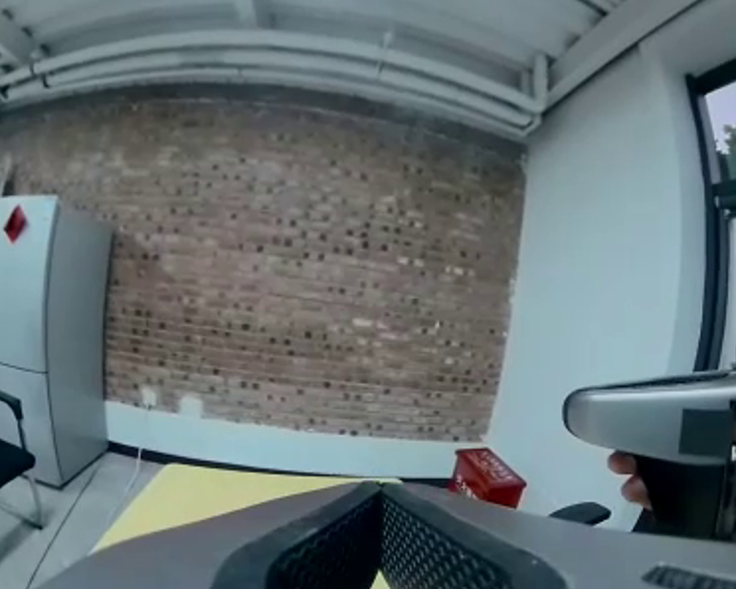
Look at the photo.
Relative to the camera, the point at (620, 518) sits at a depth of 2.6 ft.
The distance from the camera to the point at (634, 194) is 3.5 ft.
Measured from the camera, the point at (368, 208) is 5.9 ft away.
Measured from the camera, the point at (169, 180) is 5.3 ft away.
The point at (171, 277) sits 5.3 ft from the camera.
The distance from the point at (289, 439) to the point at (620, 518) is 5.9 ft.
As the crow flies, the point at (634, 194) to the point at (169, 180) is 8.1 ft.
Straight-line distance, the point at (171, 277) to the point at (272, 348): 2.4 ft.
